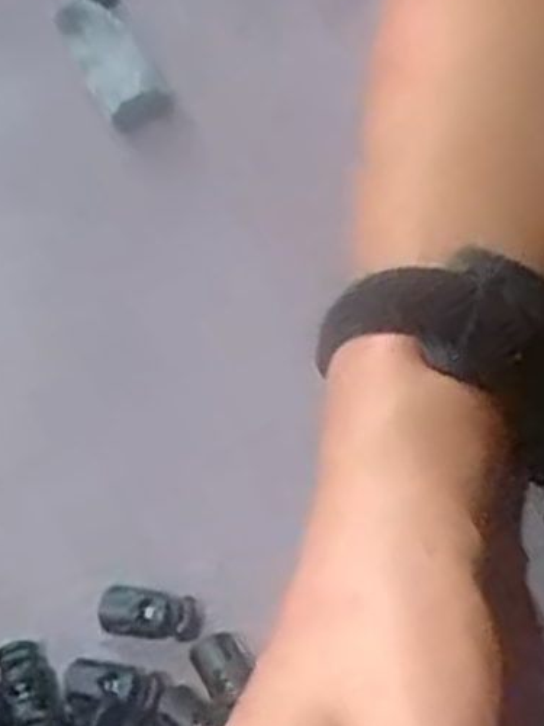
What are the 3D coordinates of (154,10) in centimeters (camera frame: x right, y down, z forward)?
(-4.4, -13.2, 42.2)

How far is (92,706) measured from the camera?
1.049 feet

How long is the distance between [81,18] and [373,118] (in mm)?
145

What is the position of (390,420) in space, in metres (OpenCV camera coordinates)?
(0.029, 0.014, 0.275)

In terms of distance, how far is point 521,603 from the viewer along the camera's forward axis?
0.323 m

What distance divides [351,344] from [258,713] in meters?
0.097

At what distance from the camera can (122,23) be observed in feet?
1.359

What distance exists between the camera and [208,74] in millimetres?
410

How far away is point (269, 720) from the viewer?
24.1 centimetres

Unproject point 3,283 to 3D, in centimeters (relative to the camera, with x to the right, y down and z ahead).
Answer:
(-9.4, -2.8, 39.9)

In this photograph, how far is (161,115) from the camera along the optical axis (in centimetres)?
40.7

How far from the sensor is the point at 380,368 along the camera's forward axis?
0.928 ft

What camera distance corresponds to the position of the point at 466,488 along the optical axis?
0.898 ft

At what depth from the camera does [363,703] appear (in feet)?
0.775

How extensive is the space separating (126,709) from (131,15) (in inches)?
9.71
